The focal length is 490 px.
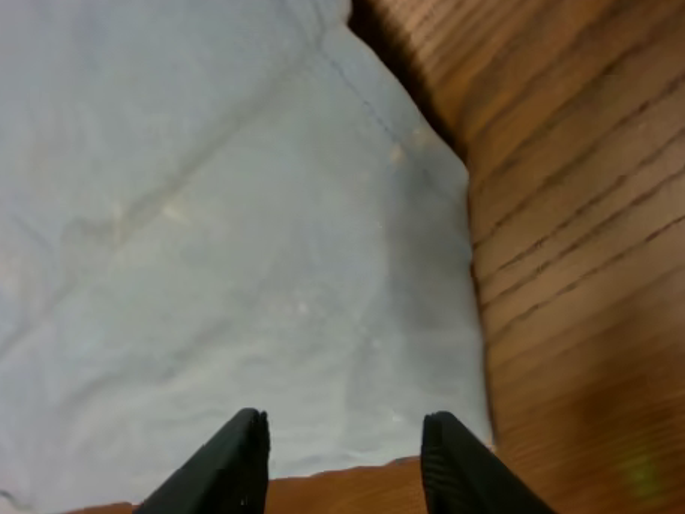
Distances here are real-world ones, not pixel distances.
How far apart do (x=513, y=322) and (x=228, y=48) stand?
0.120 meters

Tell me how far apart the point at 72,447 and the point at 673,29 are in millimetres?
363

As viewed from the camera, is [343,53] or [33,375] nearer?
[343,53]

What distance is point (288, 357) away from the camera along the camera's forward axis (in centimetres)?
19.9

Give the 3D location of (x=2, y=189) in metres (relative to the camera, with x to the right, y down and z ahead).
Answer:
(-0.135, -0.027, 0.192)

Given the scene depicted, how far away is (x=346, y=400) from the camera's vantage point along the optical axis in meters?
0.204

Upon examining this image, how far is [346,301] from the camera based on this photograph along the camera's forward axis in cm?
17.3

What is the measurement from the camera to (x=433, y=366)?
17.9 centimetres

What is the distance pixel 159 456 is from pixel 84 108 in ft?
0.681

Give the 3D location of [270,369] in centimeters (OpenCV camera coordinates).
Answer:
(-3.0, 4.8, 20.6)

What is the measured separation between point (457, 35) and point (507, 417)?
0.448ft

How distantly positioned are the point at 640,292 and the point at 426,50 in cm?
9.2

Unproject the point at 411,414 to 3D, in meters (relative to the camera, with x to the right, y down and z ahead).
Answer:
(0.028, 0.064, 0.197)

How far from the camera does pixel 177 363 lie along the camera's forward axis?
224mm

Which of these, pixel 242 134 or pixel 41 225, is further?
pixel 41 225

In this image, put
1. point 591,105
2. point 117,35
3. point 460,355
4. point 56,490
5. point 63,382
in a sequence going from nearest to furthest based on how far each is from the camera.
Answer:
point 591,105
point 117,35
point 460,355
point 63,382
point 56,490

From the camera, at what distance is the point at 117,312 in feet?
0.706

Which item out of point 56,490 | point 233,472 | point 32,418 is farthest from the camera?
point 56,490

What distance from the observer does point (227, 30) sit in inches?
5.16

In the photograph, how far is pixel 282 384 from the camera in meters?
0.210

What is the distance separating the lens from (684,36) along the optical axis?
0.103 m

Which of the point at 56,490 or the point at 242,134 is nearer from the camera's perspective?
the point at 242,134

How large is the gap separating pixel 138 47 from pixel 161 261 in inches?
3.14
